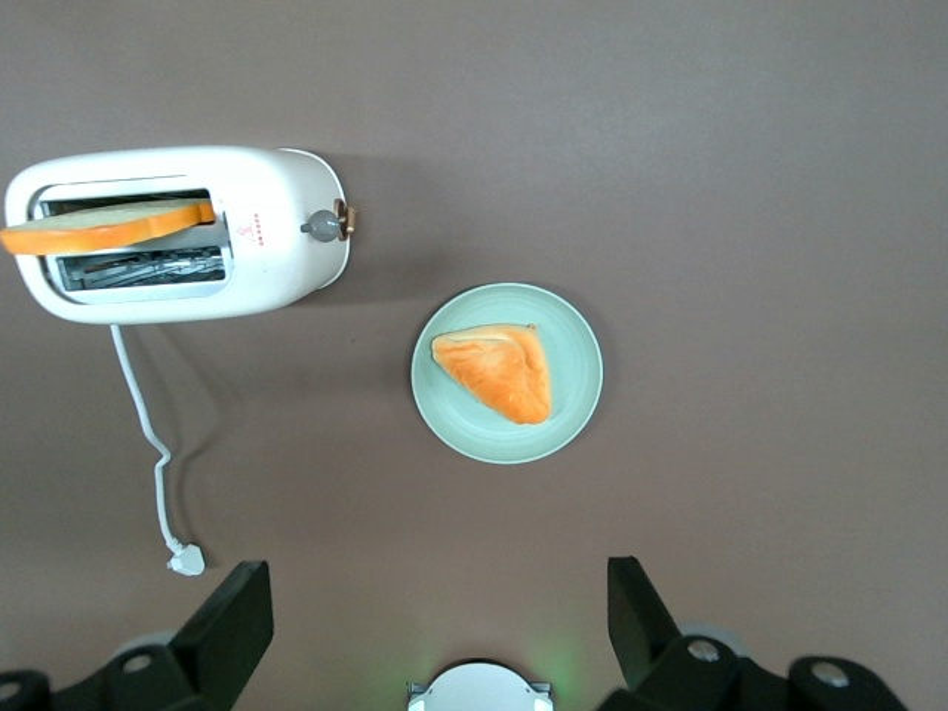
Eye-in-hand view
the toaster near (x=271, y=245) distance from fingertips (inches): 13.1
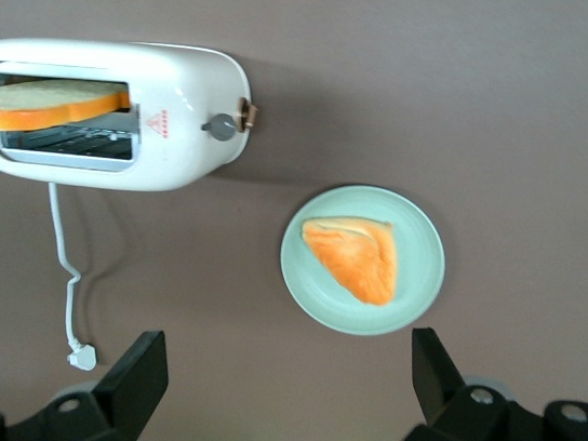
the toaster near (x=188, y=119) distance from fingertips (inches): 9.6
